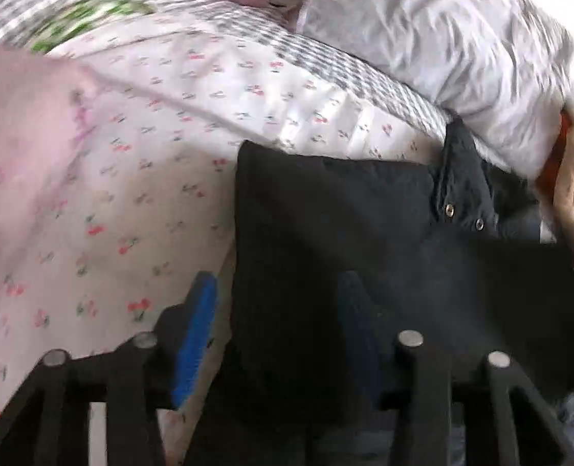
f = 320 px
cherry-print bedsheet (x, y): (166,146)
jacket position in the image: (340,227)
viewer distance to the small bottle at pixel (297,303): not in view
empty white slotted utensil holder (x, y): not in view
distance camera to the surface at (230,374): 15.6 cm
